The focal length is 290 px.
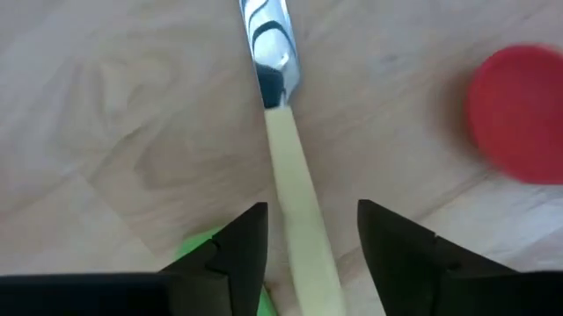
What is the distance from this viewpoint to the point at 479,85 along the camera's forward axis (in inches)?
3.84

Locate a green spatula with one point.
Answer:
(193, 244)

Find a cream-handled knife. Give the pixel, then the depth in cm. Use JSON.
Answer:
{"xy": [290, 190], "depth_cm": 10.8}

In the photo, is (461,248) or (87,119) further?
(87,119)

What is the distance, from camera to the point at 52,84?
102mm

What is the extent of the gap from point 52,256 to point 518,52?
197mm

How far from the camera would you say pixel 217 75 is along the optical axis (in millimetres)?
105

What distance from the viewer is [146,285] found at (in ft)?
0.116

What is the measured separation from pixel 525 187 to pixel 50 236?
20.5 cm

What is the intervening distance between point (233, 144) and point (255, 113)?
15mm

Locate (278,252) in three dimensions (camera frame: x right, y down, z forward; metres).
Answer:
(-0.002, 0.041, 0.126)

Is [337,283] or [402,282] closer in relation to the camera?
[402,282]

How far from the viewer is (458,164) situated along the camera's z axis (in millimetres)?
120

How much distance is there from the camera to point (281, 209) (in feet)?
0.364

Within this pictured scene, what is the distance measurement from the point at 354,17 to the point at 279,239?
0.093m

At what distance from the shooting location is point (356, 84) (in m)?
0.109

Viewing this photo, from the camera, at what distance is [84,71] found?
102mm

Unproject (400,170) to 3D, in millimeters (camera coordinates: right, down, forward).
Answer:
(49, 4, 119)
